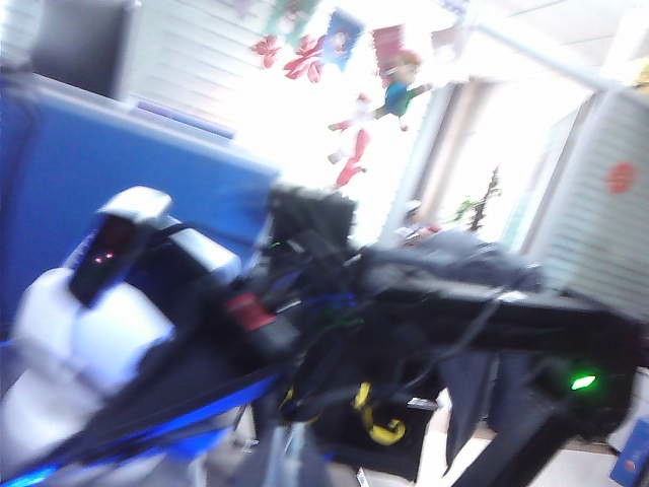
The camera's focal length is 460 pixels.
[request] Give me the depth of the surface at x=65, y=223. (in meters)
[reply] 0.61 m
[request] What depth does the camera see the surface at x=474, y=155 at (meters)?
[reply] 3.23 m
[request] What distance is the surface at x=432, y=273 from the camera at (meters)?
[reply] 1.40 m
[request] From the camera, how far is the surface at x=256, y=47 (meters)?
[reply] 1.68 m
